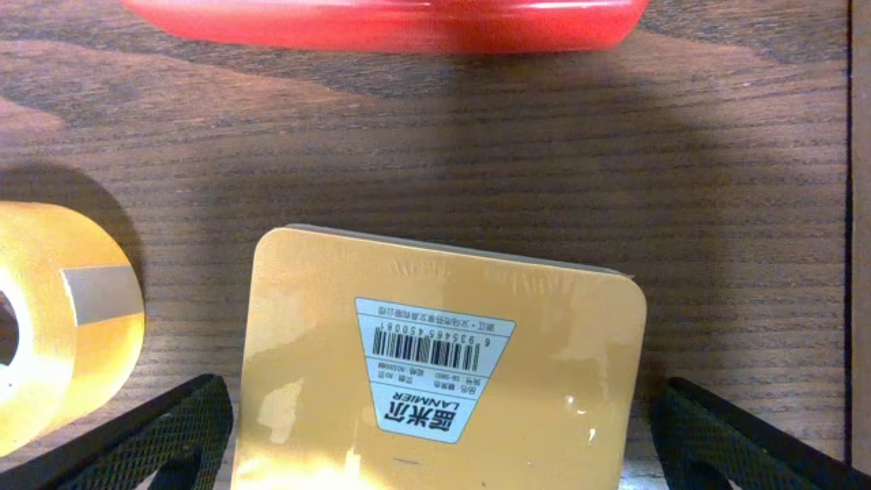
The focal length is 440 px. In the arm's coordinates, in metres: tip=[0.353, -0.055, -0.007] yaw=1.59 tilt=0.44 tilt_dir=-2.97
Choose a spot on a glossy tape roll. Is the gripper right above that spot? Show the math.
Glossy tape roll: at (68, 276)
Where the gripper would land: (434, 401)
Error right in the image ≈ -0.077 m
Error up in the image ≈ 0.026 m
Image right, in the arm's axes = (cos(yaw), sin(yaw)) = (cos(1.59), sin(1.59)) = (-0.019, 1.000)
Image up, in the arm's axes = (-sin(yaw), cos(yaw)) = (-1.000, -0.019)
Move = error right × image right + error up × image up = -0.077 × (-0.019, 1.000) + 0.026 × (-1.000, -0.019) = (-0.025, -0.077) m
Target = tip + move = (0.353, -0.055) + (-0.025, -0.077) = (0.328, -0.132) m
Distance to move = √((-0.025)² + (-0.077)²) = 0.081 m
Lined up (within 0.02 m)? 0.081 ≥ 0.02, so no
